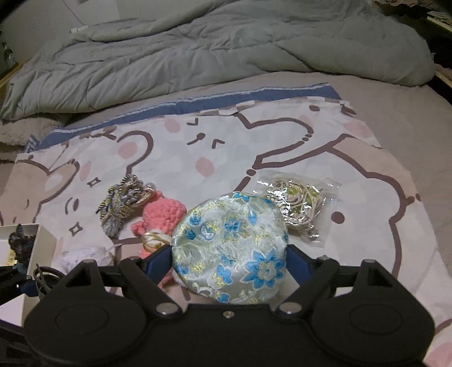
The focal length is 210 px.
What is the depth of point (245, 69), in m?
0.54
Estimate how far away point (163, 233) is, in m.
0.24
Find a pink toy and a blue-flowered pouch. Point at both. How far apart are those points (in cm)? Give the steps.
Pink toy: at (162, 213), depth ≈ 24.8 cm
Blue-flowered pouch: at (229, 244), depth ≈ 12.7 cm
Gap across the image ≈ 8.3 cm
Depth gap = 24.8 - 12.7 = 12.1 cm
Total distance = sqrt(gap across the image^2 + depth gap^2) = sqrt(8.3^2 + 12.1^2) = 14.7 cm
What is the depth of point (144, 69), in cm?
50.5
